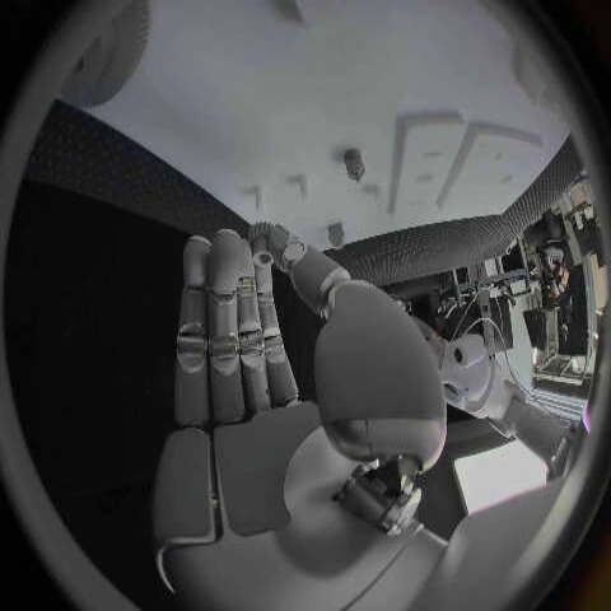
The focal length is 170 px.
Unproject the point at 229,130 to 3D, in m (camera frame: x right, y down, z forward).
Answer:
(-0.047, -0.091, 0.084)

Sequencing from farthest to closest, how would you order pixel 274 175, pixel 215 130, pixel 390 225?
1. pixel 390 225
2. pixel 274 175
3. pixel 215 130

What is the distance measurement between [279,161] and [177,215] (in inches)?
4.80

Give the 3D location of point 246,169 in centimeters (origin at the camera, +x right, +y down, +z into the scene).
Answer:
(-4.4, -8.7, 11.8)

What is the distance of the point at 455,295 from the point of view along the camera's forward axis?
827 millimetres

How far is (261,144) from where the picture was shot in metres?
0.100

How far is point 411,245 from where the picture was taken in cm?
28.8

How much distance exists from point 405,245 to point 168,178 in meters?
0.363

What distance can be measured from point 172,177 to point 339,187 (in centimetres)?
15.2

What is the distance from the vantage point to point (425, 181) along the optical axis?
125mm

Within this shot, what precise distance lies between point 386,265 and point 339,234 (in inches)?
10.09

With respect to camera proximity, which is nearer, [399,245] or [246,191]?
[246,191]

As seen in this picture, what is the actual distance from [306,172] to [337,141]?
0.036m

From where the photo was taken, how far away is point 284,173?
128 mm

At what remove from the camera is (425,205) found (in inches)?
6.49

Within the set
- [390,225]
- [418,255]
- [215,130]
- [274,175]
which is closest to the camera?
[215,130]

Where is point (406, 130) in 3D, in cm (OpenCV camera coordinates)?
(7.3, -9.6, 8.1)

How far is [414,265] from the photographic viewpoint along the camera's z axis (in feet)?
1.355

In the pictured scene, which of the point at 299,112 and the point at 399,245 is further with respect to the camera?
the point at 399,245

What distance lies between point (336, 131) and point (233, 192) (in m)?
0.098

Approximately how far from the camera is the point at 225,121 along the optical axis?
78mm

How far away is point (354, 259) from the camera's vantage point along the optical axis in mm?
337

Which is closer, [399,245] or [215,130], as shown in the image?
[215,130]
